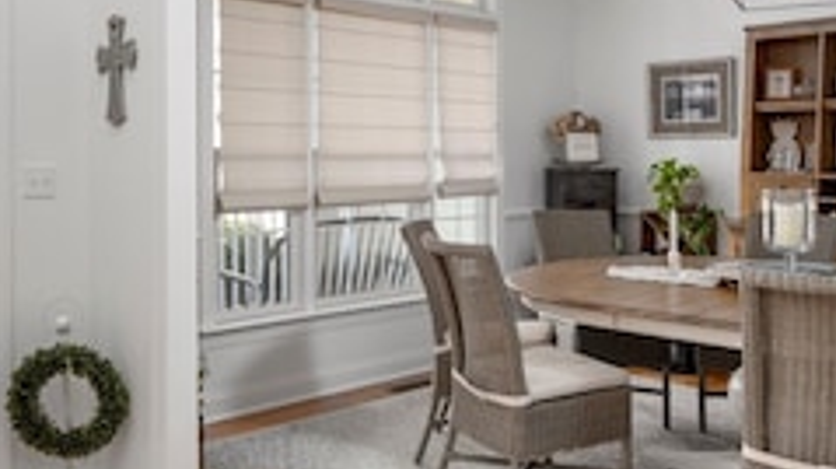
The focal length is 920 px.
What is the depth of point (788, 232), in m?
2.94
